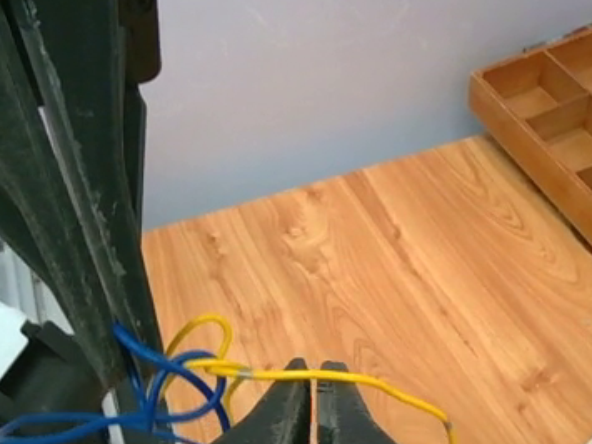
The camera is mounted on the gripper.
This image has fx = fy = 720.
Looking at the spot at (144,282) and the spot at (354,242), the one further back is the spot at (354,242).
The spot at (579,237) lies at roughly 68.3 cm from the camera.
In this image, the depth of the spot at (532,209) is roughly 72.0 cm.
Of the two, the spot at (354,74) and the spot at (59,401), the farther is the spot at (354,74).
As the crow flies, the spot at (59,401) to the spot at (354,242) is 35.0 cm.
